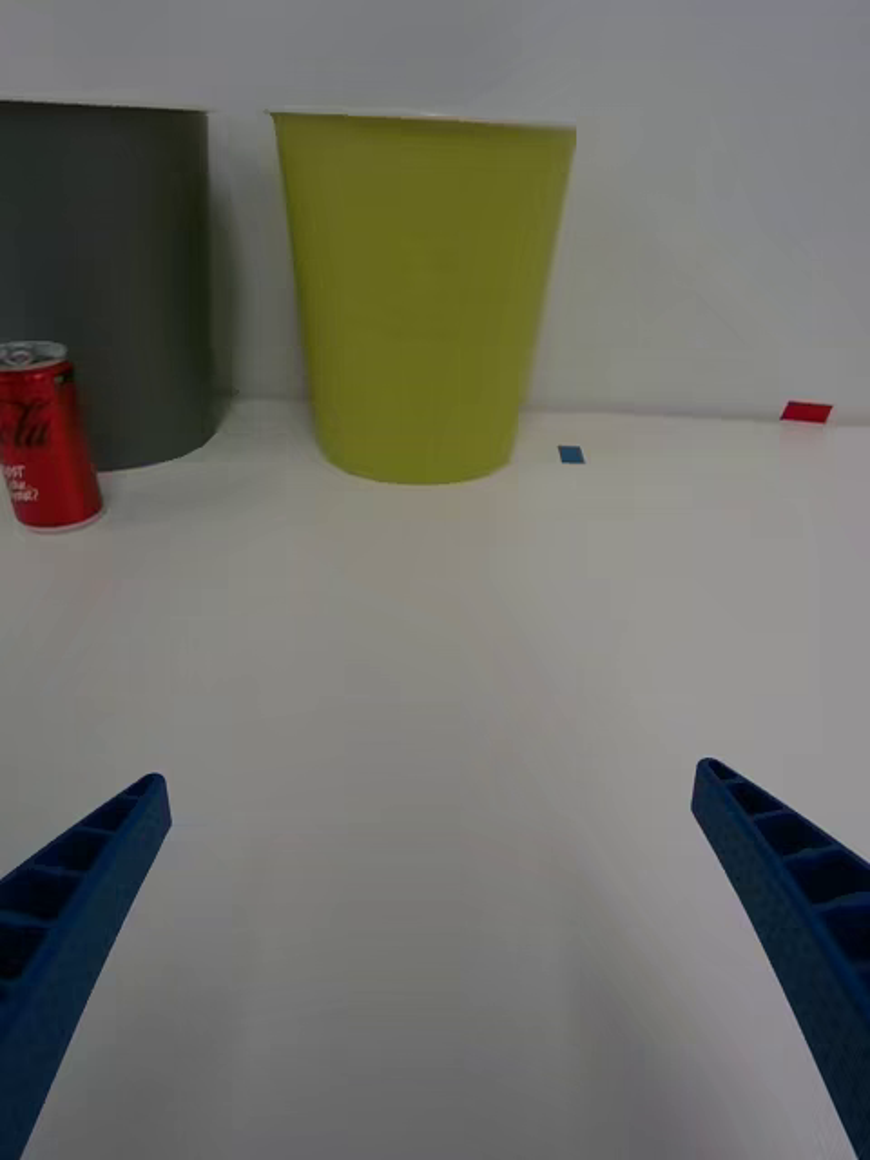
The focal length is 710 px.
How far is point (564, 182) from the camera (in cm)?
46.0
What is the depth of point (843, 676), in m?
0.36
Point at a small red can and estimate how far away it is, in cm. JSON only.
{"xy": [44, 437], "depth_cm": 41.1}
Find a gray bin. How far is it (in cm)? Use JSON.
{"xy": [107, 281], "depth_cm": 45.0}
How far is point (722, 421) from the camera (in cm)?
67.6
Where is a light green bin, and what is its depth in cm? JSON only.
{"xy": [423, 292], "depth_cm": 44.6}
